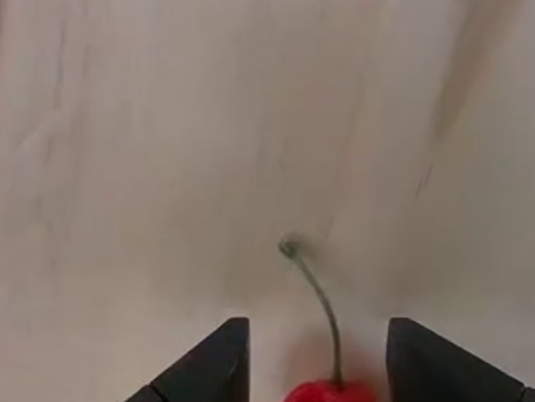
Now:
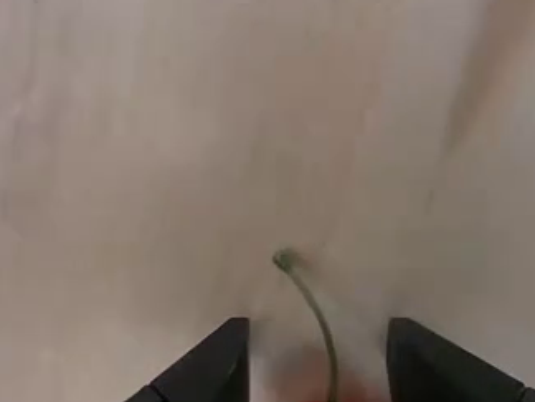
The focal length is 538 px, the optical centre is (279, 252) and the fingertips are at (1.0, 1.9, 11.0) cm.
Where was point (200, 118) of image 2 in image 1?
[211, 121]
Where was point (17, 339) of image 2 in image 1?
[54, 331]
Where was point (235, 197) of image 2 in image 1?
[243, 190]
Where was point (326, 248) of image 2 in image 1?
[329, 234]
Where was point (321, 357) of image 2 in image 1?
[326, 336]
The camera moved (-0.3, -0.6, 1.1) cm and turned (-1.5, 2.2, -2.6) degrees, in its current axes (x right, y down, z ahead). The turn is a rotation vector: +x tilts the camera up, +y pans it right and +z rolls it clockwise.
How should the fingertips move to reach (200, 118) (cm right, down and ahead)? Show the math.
In image 1: (211, 121)
Lens distortion: small
Without the rotation = (211, 121) rotated by (1.5, -2.2, 2.6) degrees = (196, 102)
Disparity in y = 102 - 118 = -16 px
Pixels from centre = 102 - 252 = -150 px
Depth = (focal length * move down - pixels from centre * move ahead) / disparity = (538 * (-0.6) - (-150) * 1.1) / (-16) = (-322.8 - (-165)) / (-16) = -157.8 / (-16) = 9.9 cm
Right of the camera = (x - centre x) * depth / focal length = (200 - 279) * 9.9 / 538 = -1.5 cm
Down from the camera = (y - centre y) * depth / focal length = (118 - 252) * 9.9 / 538 = -2.5 cm
Offset = (right, down, depth) - fingertips = (-1.5, -2.5, 9.9) - (1.0, 1.9, 11.0) = (-2.5, -4.4, -1.1) cm
Between the fingers? no
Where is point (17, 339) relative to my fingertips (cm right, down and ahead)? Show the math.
In image 1: (54, 331)
Lens distortion: small
Without the rotation = (54, 331) rotated by (1.5, -2.2, 2.6) degrees = (27, 307)
Disparity in y = 307 - 339 = -32 px
Pixels from centre = 307 - 252 = 55 px
Depth = (focal length * move down - pixels from centre * move ahead) / disparity = (538 * (-0.6) - 55 * 1.1) / (-32) = (-322.8 - 60.5) / (-32) = -383.3 / (-32) = 12.0 cm
Right of the camera = (x - centre x) * depth / focal length = (17 - 279) * 12.0 / 538 = -5.8 cm
Down from the camera = (y - centre y) * depth / focal length = (339 - 252) * 12.0 / 538 = 1.9 cm
Offset = (right, down, depth) - fingertips = (-5.8, 1.9, 12.0) - (1.0, 1.9, 11.0) = (-6.8, 0.0, 1.0) cm
Between the fingers? no
